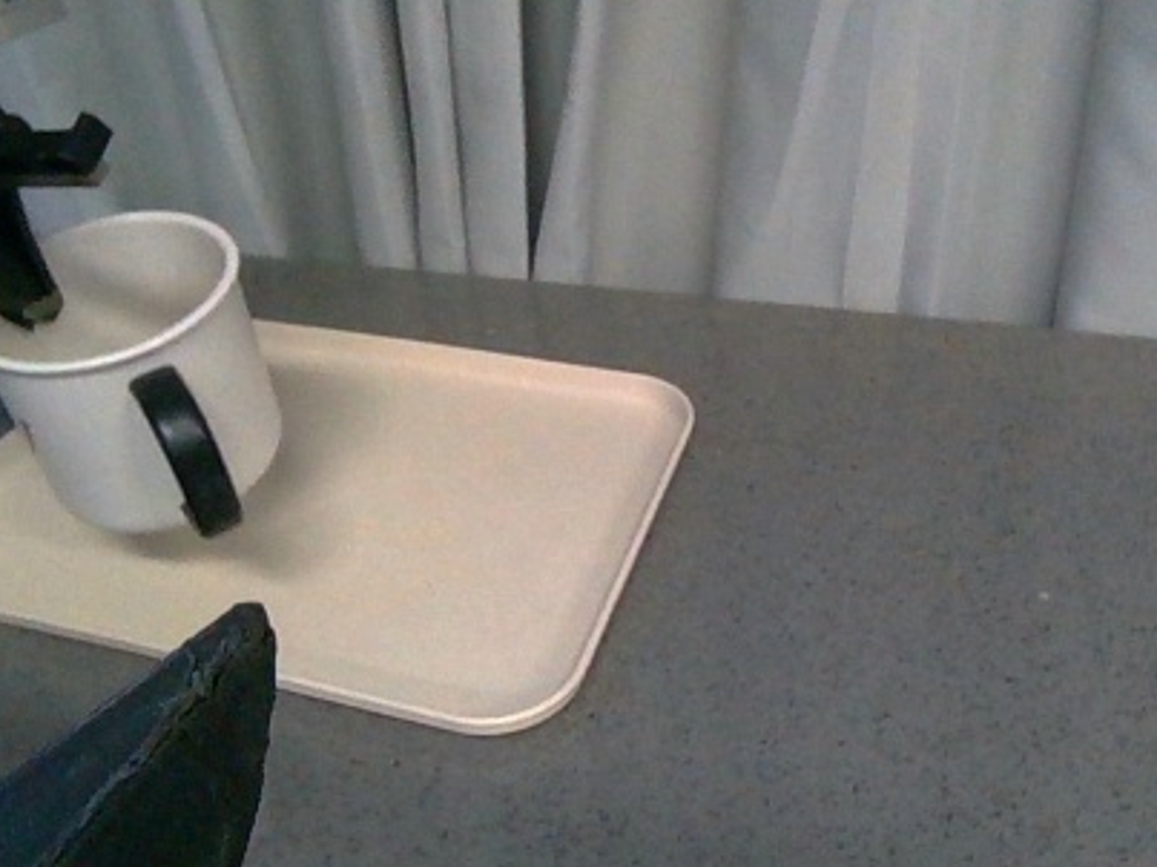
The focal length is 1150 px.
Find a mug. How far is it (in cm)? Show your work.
Position in the image: (142, 400)
Endpoints: (36, 447), (247, 314)
Apparent span = sqrt((247 - 36)**2 + (447 - 314)**2) = 249 px
True span ~ 8.7 cm
Distance from the camera = focal length * true span / apparent span = 1150 * 8.7 / 249 = 40.2 cm
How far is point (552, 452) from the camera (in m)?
0.536
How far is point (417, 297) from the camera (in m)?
0.668
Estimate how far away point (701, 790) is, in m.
0.372
